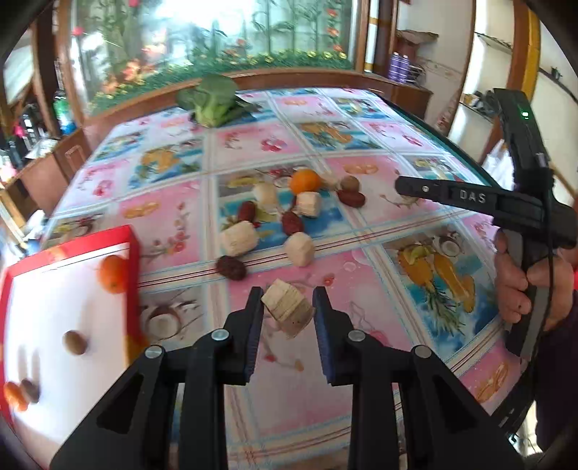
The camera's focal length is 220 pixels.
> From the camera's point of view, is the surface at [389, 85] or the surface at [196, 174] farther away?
The surface at [389, 85].
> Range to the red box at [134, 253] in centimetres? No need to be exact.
17 centimetres.
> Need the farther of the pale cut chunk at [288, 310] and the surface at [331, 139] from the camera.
The surface at [331, 139].
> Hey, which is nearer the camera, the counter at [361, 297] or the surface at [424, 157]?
The counter at [361, 297].
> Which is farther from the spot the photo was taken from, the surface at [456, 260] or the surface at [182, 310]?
The surface at [456, 260].
